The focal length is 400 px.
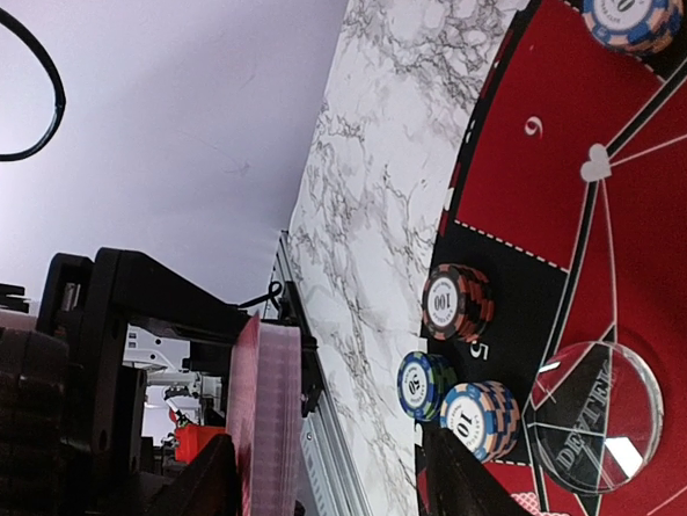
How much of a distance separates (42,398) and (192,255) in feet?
2.189

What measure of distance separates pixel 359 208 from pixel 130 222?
1.437ft

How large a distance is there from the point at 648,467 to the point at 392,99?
314 mm

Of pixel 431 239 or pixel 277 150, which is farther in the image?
pixel 277 150

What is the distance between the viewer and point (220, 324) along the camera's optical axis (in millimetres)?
136

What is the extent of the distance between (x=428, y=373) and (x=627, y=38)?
187 millimetres

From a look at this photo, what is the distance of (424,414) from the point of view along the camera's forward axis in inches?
8.27

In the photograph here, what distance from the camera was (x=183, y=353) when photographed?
408 mm

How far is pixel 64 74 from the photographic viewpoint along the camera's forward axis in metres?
0.437

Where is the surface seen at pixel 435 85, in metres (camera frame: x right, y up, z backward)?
(0.066, 0.122, -0.262)

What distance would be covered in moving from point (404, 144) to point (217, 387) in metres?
1.273

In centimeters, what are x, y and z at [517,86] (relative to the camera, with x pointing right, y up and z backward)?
(9.2, 8.9, -18.3)

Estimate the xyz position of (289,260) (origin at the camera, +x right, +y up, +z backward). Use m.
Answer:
(-0.084, -0.004, -0.611)

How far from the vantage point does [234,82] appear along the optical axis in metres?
0.518

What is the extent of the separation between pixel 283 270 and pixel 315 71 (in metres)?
0.312

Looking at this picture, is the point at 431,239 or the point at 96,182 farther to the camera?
the point at 96,182

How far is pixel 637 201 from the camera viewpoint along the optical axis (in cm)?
12.0

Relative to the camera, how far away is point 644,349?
0.112 m

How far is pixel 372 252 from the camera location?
0.339 metres

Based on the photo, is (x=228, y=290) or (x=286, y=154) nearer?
(x=286, y=154)

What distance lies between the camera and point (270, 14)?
0.471 m

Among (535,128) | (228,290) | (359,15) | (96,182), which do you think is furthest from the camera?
(228,290)

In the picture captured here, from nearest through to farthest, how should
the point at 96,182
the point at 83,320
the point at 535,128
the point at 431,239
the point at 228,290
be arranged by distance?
the point at 83,320 → the point at 535,128 → the point at 431,239 → the point at 96,182 → the point at 228,290
